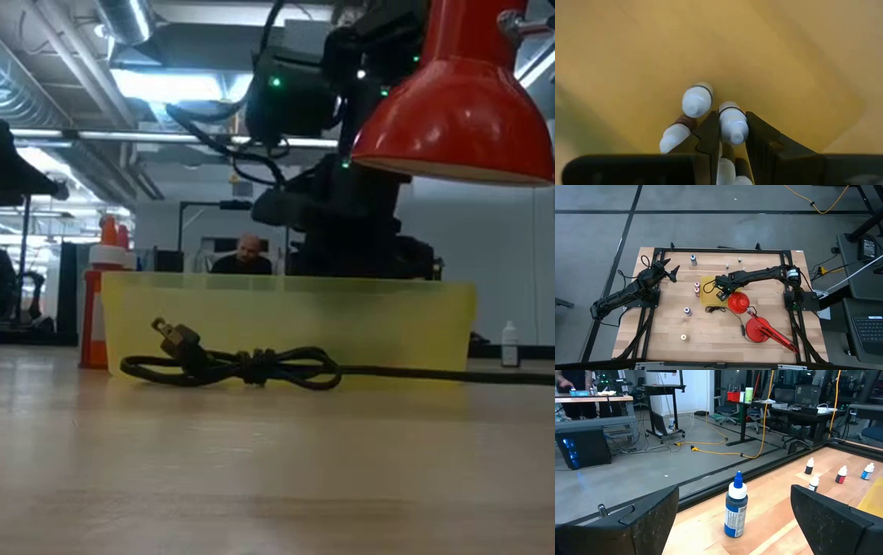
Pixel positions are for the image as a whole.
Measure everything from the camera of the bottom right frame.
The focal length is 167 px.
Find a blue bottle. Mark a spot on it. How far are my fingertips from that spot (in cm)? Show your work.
Where the fingertips would meet: pixel (735, 493), depth ~ 11.0 cm
Blue bottle: pixel (735, 506), depth ~ 24.8 cm
Forward = object depth - fingertip depth = 24.8 - 11.0 = 13.8 cm
Right of the fingertips ~ 1.3 cm
Down from the fingertips ~ 4.4 cm
Distance = sqrt(forward**2 + right**2 + down**2) = sqrt(13.8**2 + 1.3**2 + 4.4**2) = 14.5 cm
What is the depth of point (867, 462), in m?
0.567
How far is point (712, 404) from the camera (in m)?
4.793
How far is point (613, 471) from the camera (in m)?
2.045
